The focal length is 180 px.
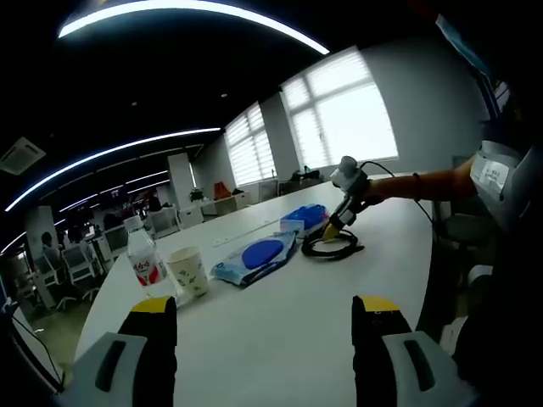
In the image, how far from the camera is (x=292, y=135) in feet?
10.250

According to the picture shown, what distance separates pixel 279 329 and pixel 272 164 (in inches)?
150.23

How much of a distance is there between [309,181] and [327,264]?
98.79 inches

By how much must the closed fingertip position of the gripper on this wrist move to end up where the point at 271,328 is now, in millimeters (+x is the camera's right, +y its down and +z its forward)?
(7, 94, 72)

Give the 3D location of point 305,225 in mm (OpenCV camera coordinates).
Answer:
(98, 27, 476)

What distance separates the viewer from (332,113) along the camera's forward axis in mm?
2418

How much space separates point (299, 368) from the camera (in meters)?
0.128

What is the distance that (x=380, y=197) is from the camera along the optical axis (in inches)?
14.19

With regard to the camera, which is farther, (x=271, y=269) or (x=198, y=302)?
(x=271, y=269)

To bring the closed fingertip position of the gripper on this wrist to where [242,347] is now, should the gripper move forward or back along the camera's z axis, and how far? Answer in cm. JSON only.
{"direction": "forward", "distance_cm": 4.6}

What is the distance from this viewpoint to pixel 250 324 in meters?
0.210

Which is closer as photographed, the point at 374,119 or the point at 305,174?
the point at 374,119

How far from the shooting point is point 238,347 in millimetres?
172

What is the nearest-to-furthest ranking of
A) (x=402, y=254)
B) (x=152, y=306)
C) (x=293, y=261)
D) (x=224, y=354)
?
(x=152, y=306) → (x=224, y=354) → (x=402, y=254) → (x=293, y=261)

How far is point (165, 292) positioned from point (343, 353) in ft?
0.928

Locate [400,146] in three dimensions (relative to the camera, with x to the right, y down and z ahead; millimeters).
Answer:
(1704, -889, 1715)

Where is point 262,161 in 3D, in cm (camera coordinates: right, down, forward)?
(-13.8, -124.3, 402.0)

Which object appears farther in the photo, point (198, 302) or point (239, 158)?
point (239, 158)

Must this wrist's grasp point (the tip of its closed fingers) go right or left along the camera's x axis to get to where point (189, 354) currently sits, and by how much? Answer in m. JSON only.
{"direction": "left", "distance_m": 0.098}

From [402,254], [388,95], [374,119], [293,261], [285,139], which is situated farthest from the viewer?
[285,139]

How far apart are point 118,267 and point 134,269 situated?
57.5 centimetres

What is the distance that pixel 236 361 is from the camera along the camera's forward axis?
14.9cm

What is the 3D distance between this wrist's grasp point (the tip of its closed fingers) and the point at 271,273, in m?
0.227

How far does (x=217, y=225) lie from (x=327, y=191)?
2.588 feet

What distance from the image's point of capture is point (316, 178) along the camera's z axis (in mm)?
2728

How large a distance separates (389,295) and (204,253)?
52.4cm

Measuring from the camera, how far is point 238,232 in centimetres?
70.2
